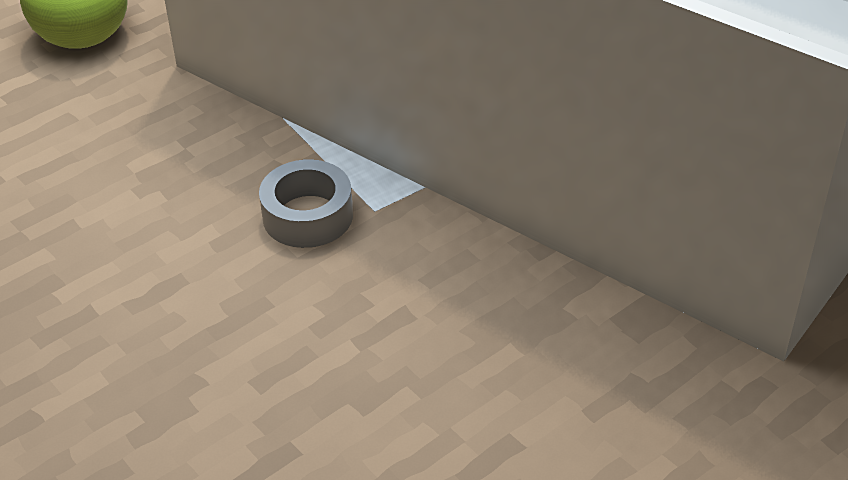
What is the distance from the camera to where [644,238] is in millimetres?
641

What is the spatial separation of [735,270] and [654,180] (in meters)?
0.056

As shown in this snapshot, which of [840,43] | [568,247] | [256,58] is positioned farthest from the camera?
[840,43]

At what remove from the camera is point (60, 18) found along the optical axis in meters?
0.785

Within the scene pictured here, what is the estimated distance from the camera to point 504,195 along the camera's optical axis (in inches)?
27.07

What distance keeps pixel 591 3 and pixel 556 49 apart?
3.5 centimetres

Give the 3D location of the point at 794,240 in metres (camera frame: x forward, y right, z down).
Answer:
(0.583, 0.162, 0.000)

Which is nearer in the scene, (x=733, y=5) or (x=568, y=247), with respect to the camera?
(x=568, y=247)

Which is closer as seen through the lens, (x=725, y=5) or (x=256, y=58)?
(x=256, y=58)

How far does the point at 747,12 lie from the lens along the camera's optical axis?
2.729 feet

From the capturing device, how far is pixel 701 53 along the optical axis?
55.5 cm

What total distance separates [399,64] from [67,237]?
198mm

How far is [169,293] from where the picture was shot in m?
0.672

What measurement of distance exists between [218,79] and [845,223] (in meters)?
0.371

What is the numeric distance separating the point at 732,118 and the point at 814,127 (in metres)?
0.037

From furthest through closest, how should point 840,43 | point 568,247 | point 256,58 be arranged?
point 840,43 > point 256,58 > point 568,247

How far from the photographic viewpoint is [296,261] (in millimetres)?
686

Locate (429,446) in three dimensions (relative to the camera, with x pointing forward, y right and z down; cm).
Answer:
(60.0, 0.2, 9.3)

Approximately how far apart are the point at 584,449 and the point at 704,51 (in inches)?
7.21

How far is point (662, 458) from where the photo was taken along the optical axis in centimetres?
59.3

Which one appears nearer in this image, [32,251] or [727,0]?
[32,251]

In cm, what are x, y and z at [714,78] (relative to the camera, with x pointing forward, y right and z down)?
(55.8, 12.2, -6.8)

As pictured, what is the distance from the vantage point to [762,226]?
0.590 metres
